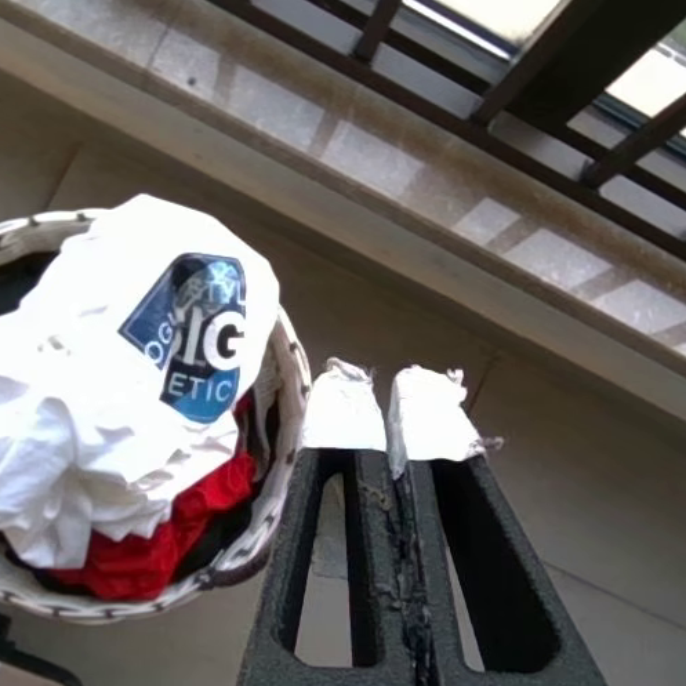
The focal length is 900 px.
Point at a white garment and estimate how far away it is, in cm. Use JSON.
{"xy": [109, 374], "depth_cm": 68.3}
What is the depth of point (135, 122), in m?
1.02
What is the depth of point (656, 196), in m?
0.93
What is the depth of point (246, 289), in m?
0.74
